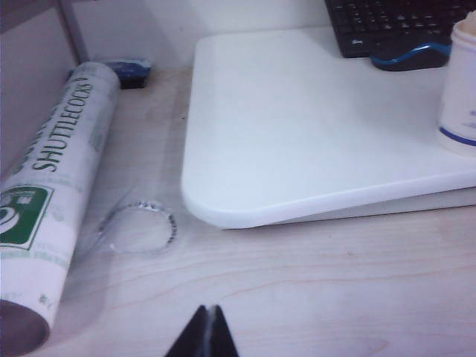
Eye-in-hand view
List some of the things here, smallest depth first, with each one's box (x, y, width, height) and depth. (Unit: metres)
white paper cup: [437, 20, 39, 136]; 0.263 m
black computer mouse: [370, 33, 81, 38]; 0.409 m
black keyboard: [326, 0, 150, 57]; 0.483 m

